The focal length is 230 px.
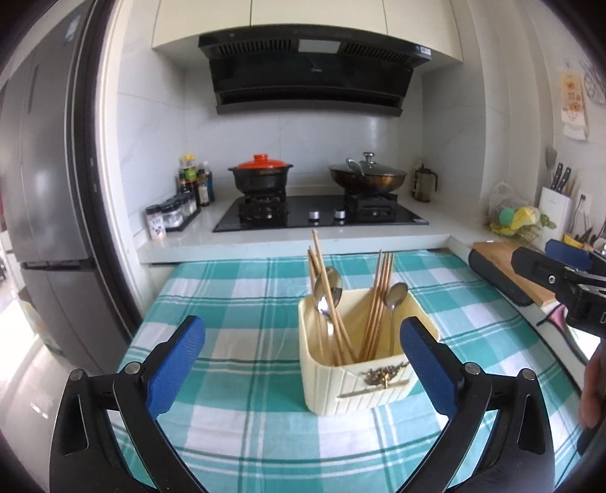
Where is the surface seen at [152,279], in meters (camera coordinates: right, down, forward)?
(-0.498, 0.094, 0.671)

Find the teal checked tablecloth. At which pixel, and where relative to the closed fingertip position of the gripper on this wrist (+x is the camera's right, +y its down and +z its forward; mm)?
(242,364), offset (-95, 152, 215)

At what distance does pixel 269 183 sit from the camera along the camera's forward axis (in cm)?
82.0

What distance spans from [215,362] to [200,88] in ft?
3.893

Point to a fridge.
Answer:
(49, 190)

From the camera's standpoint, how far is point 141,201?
2.105 feet

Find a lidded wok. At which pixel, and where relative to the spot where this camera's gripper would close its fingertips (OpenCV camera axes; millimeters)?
(367,176), offset (231, -290, 626)

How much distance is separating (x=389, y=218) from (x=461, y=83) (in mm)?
742

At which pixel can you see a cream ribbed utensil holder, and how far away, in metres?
(356, 383), 0.224 metres

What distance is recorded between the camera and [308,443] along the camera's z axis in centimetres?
22.5

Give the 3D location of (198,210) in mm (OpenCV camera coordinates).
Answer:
(-437, -175, 924)

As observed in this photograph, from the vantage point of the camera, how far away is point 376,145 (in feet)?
3.562

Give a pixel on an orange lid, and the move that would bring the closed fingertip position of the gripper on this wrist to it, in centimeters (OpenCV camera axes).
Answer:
(261, 164), offset (-14.1, -34.7, 66.3)

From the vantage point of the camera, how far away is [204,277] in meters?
0.578

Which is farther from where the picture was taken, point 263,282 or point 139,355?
point 263,282

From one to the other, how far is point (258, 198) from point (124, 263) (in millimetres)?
535

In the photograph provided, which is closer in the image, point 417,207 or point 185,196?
point 185,196

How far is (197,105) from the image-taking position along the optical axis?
920 millimetres

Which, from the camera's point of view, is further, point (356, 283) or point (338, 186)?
point (338, 186)

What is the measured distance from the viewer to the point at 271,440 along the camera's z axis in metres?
0.228

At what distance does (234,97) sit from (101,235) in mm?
783

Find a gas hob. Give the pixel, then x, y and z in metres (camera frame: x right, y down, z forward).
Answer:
(322, 216), at (0.075, -0.120, 0.809)

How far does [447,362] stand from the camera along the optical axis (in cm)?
6.9
